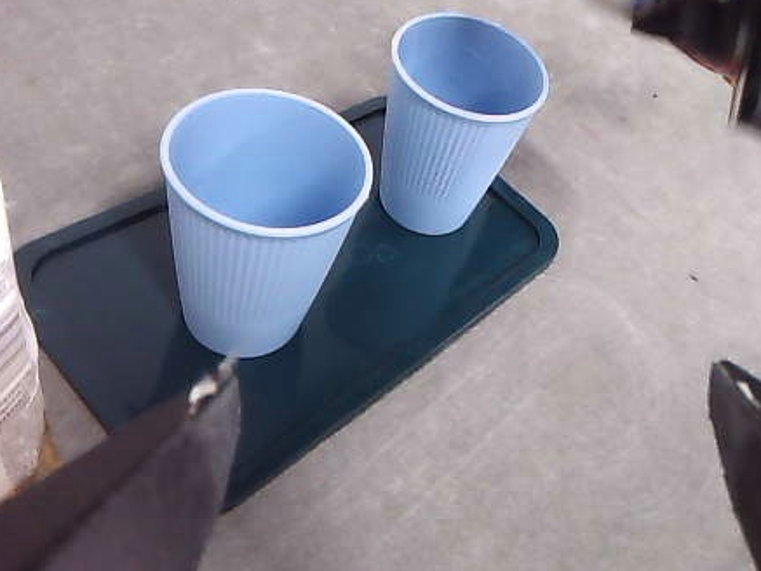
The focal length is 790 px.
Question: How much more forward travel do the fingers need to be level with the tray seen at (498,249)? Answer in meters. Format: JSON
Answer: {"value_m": 0.332}

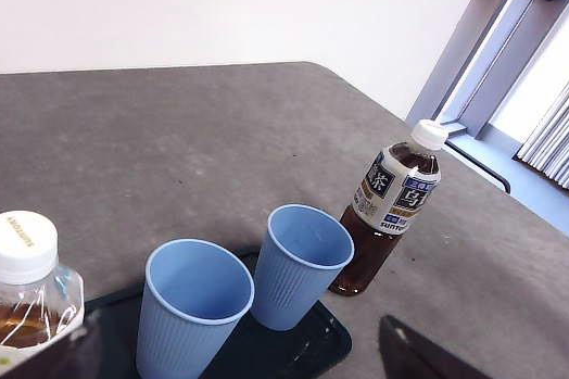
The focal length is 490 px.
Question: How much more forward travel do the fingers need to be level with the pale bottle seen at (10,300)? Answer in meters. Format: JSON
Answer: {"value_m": 0.087}

